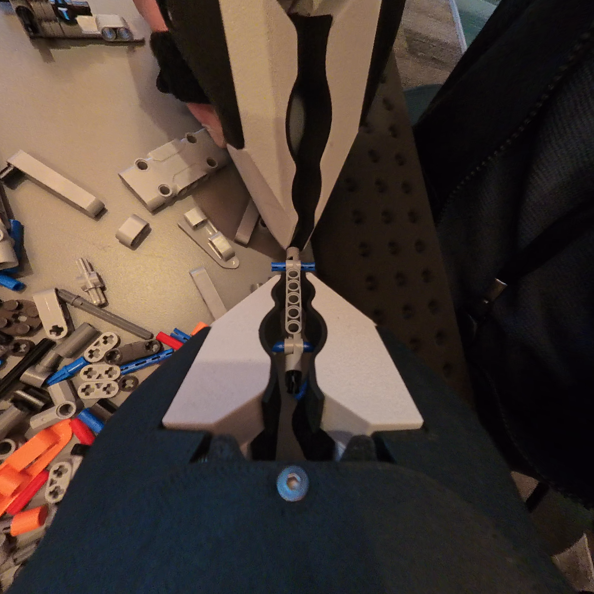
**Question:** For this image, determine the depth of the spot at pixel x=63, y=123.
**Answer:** 5.2 in

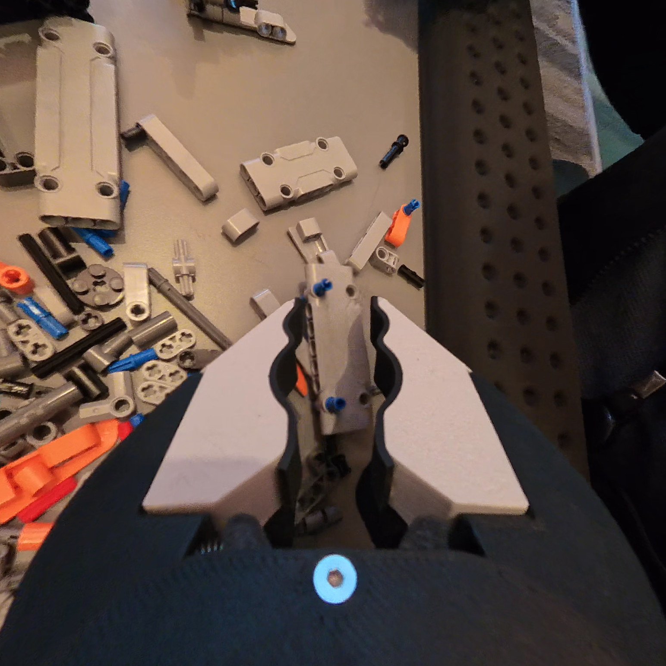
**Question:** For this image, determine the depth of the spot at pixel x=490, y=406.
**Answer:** 3.2 in

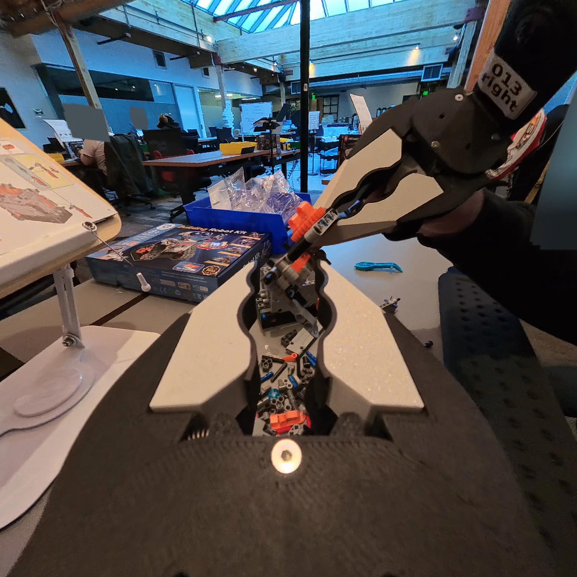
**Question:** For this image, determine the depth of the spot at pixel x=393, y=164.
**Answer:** 7.1 in

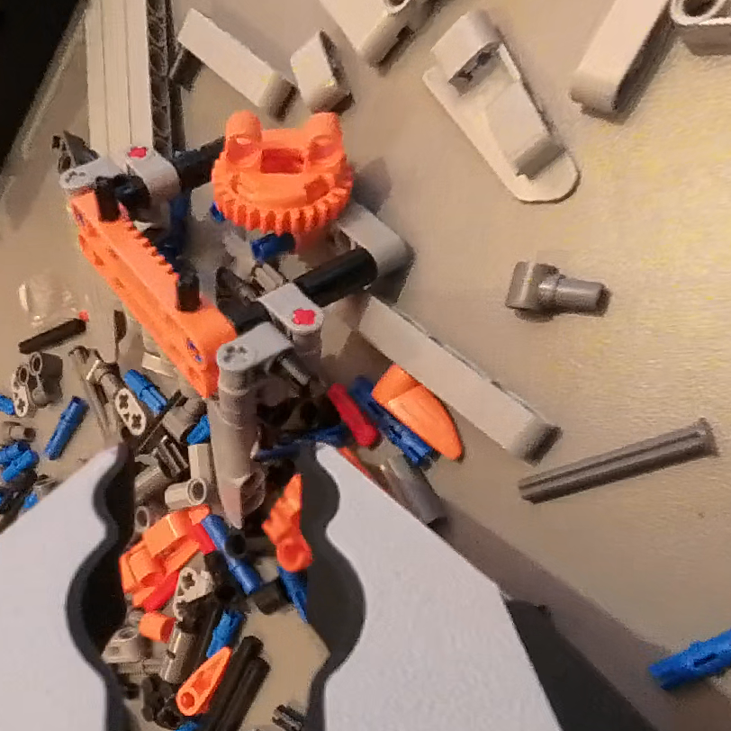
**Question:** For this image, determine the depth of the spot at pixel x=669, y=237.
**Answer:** 5.6 in

